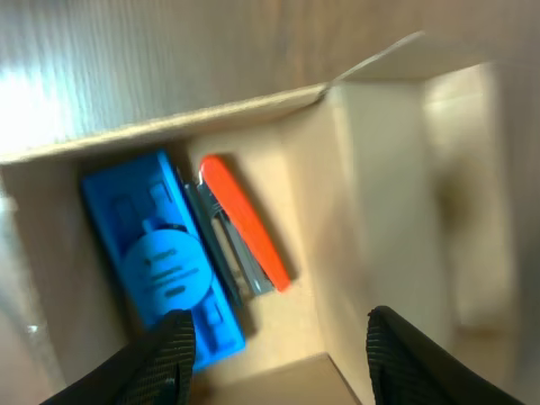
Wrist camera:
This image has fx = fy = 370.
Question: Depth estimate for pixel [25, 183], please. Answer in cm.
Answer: 15.7 centimetres

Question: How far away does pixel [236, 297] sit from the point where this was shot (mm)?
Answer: 255 millimetres

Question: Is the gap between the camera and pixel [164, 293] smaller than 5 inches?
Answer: no

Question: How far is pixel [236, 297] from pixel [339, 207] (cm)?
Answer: 10.9 centimetres

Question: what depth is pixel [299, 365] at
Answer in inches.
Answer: 10.9 inches

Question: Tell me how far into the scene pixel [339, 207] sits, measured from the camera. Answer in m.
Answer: 0.187 metres

